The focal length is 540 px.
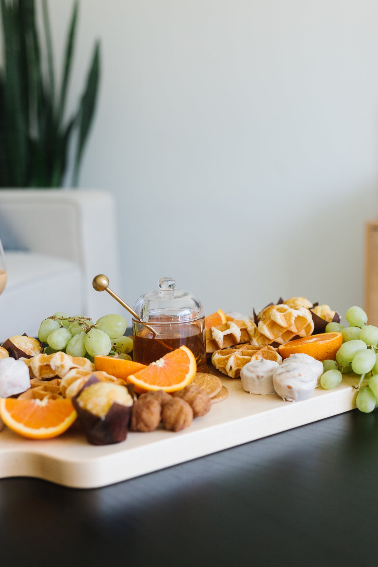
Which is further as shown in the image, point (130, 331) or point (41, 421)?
point (130, 331)

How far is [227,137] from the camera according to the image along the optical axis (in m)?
2.67

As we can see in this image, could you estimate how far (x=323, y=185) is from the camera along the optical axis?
8.11ft

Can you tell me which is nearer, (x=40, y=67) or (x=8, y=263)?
(x=8, y=263)

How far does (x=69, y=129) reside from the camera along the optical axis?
2750 millimetres

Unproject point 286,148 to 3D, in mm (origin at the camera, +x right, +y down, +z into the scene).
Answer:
(456, -629, 2523)

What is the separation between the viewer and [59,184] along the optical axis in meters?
2.86

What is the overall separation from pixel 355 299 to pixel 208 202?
0.87 m

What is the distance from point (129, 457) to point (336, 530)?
0.22 meters

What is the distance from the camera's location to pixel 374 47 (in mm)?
2229

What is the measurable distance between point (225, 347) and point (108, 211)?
1.57 meters

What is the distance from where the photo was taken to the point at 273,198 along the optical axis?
2604 millimetres

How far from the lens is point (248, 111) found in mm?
2592

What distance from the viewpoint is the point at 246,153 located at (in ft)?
8.64

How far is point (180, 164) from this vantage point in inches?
111

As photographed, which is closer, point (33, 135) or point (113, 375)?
point (113, 375)

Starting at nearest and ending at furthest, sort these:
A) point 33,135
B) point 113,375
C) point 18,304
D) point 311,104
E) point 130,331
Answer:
1. point 113,375
2. point 130,331
3. point 18,304
4. point 311,104
5. point 33,135

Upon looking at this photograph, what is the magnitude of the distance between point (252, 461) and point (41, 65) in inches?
114

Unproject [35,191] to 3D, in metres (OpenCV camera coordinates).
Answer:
(-0.66, -0.39, 2.31)

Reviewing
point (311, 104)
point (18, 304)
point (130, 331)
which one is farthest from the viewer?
point (311, 104)

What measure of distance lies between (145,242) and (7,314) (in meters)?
1.30

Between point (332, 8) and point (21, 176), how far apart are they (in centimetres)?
163

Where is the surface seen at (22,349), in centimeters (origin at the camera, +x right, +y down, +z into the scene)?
(-25, 10, 82)
